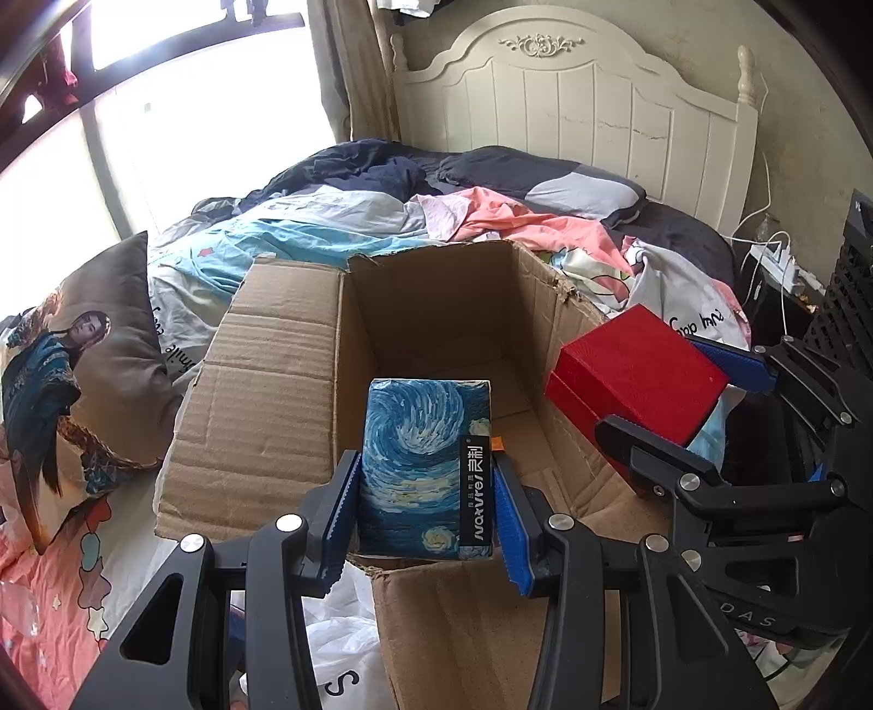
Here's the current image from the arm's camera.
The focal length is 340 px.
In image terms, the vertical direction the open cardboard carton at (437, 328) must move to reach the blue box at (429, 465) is down.
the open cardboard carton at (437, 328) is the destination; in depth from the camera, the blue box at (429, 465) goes farther
